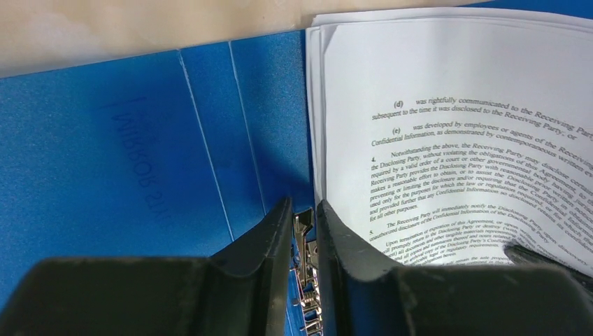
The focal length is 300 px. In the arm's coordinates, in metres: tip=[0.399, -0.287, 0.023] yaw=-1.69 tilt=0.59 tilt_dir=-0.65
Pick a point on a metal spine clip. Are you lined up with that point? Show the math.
Metal spine clip: at (305, 258)
Where the gripper would land: (297, 201)
Offset right in the image ≈ 0.004 m
Offset up in the image ≈ -0.036 m
Image right, in the arm's axes = (cos(yaw), sin(yaw)) = (cos(-1.69), sin(-1.69)) = (-0.119, -0.993)
Image up, in the arm's axes = (-sin(yaw), cos(yaw)) = (0.993, -0.119)
Move = offset right × image right + offset up × image up = 0.004 × (-0.119, -0.993) + (-0.036) × (0.993, -0.119) = (-0.036, 0.000) m
Goal = tip + move = (0.399, -0.287) + (-0.036, 0.000) = (0.363, -0.287) m
Length of the move = √((-0.036)² + 0.000²) = 0.036 m
Lined up (within 0.02 m)? 0.036 ≥ 0.02, so no
